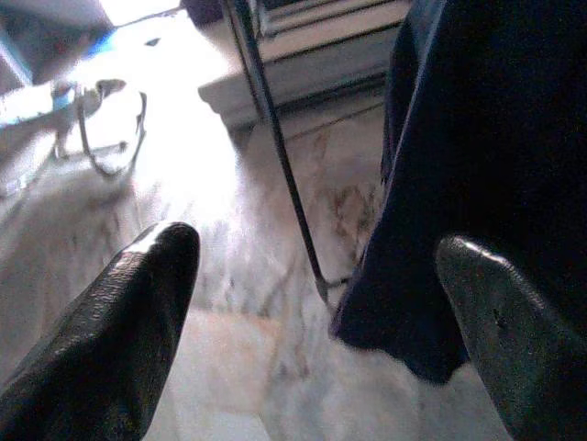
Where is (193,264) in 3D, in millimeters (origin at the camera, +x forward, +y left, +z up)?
(93, 26, -11)

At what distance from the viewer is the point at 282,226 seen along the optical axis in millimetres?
1021

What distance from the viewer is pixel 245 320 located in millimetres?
862

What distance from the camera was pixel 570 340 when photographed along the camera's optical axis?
0.057 metres

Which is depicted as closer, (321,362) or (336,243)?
(321,362)

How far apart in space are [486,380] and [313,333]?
759mm

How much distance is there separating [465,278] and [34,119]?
1330 mm

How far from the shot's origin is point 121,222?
1.170 metres

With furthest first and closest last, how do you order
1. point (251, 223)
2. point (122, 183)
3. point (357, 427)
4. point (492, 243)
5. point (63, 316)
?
point (122, 183) → point (251, 223) → point (357, 427) → point (492, 243) → point (63, 316)

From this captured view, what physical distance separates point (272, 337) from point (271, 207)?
394mm

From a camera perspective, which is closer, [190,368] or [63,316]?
[63,316]

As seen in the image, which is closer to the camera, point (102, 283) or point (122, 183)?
point (102, 283)

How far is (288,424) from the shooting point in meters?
0.703

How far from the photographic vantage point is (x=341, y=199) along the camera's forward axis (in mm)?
1045

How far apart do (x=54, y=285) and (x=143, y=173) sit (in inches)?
18.38

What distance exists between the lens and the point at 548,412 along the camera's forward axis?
0.062 meters

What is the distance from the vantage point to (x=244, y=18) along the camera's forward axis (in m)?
0.585

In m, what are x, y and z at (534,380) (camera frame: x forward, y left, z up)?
(0.065, -0.041, -0.028)

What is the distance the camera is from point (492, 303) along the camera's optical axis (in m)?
0.076

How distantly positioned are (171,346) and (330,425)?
2.320 feet

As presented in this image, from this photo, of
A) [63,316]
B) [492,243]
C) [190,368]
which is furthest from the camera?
[190,368]

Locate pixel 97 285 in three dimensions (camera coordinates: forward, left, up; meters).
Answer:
(0.066, 0.036, -0.012)
